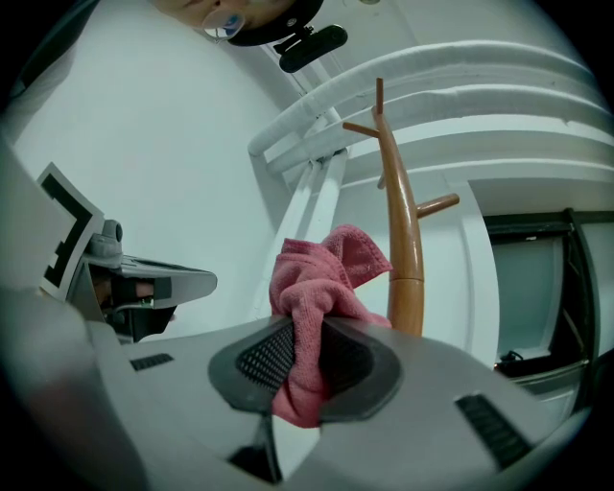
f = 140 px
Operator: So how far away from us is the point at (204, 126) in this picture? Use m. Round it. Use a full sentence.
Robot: The z-distance from the camera to the point at (204, 126) is 0.48 m.
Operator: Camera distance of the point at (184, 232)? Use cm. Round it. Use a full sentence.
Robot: The estimated depth of the point at (184, 232) from the camera is 44 cm.
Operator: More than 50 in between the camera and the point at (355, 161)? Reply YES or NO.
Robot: NO
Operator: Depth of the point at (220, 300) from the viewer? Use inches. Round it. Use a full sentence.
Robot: The point at (220, 300) has a depth from the camera of 21 in.
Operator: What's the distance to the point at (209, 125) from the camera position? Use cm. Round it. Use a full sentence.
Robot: From the viewpoint of this photo, the point at (209, 125) is 50 cm away.
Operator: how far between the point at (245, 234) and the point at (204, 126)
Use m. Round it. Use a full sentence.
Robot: The direct distance between the point at (245, 234) and the point at (204, 126) works out to 0.58 m.
